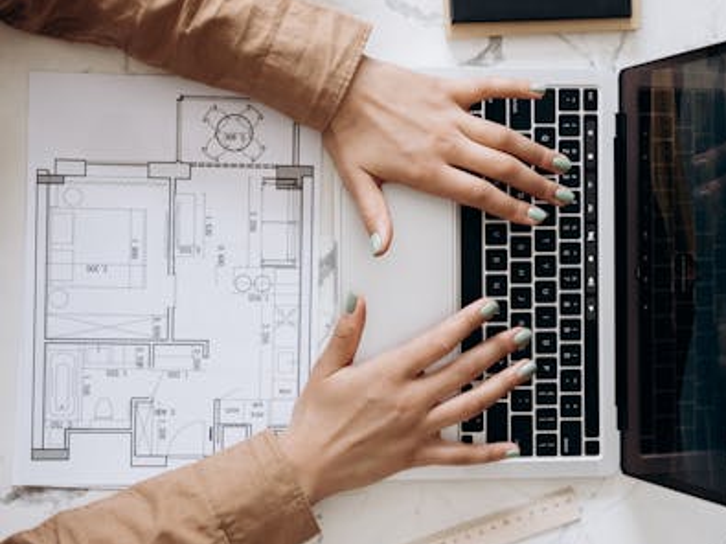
Input: How wide does the blueprint paper measure?
(a) 155 millimeters
(b) 41 millimeters
(c) 302 millimeters
(d) 79 millimeters
Output: (c) 302 millimeters
Input: How far is the blueprint paper from where the picture was taken?
(a) 3531 millimeters
(b) 2012 millimeters
(c) 653 millimeters
(d) 1146 millimeters
Output: (d) 1146 millimeters
Input: Using depth, how far is the laptop keyboard located at column 544, row 282 from the blueprint paper located at column 158, row 276?
(a) 590 millimeters
(b) 287 millimeters
(c) 201 millimeters
(d) 412 millimeters
Output: (b) 287 millimeters
